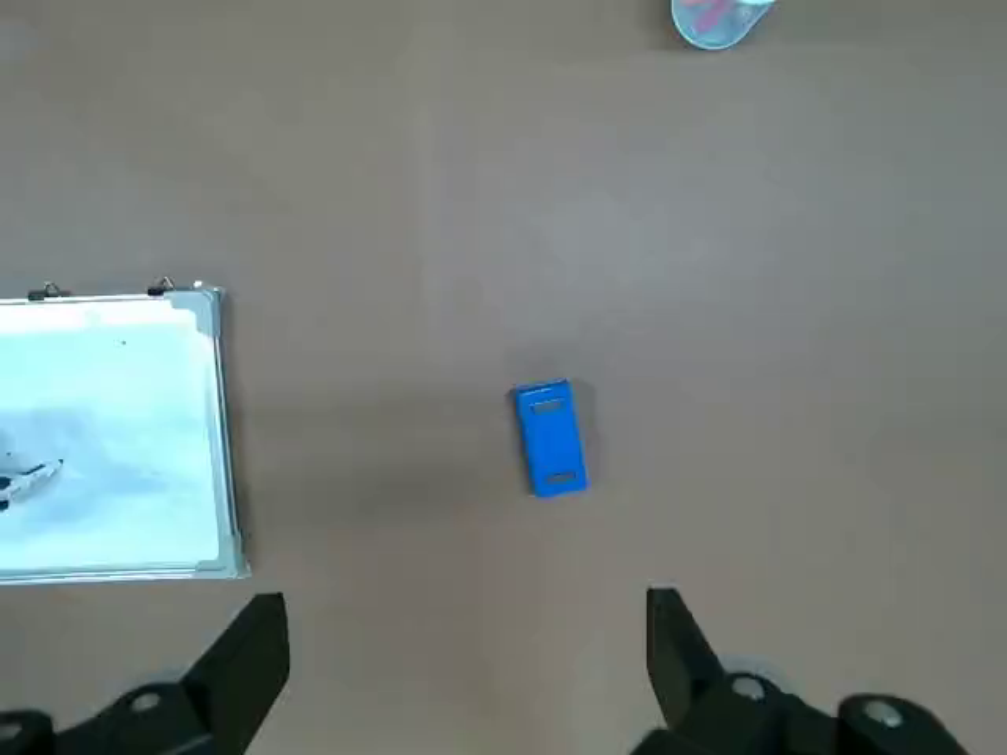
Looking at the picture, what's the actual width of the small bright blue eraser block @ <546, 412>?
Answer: Around 0.052 metres.
